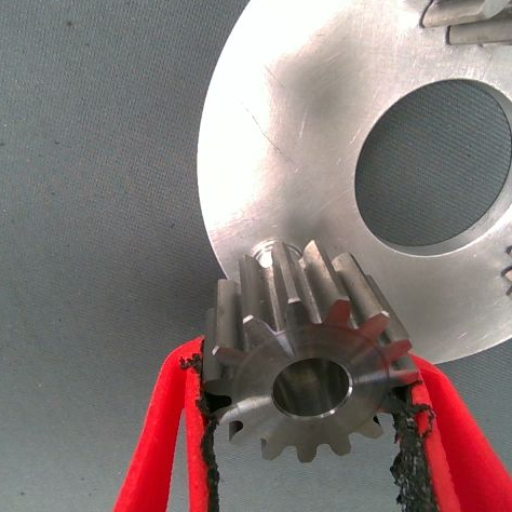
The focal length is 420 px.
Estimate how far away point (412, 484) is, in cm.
7.4
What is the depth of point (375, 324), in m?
0.076
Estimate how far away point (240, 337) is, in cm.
8.0
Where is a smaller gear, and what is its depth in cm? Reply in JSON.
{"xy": [306, 344], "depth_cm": 7.6}
